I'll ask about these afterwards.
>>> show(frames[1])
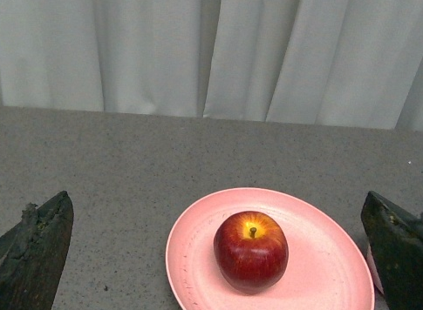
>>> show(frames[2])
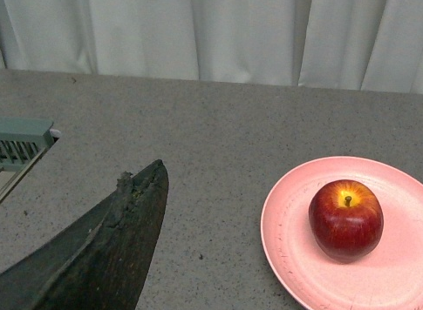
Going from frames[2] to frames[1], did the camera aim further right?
yes
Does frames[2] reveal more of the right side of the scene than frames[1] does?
no
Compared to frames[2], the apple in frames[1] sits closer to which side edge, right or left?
left
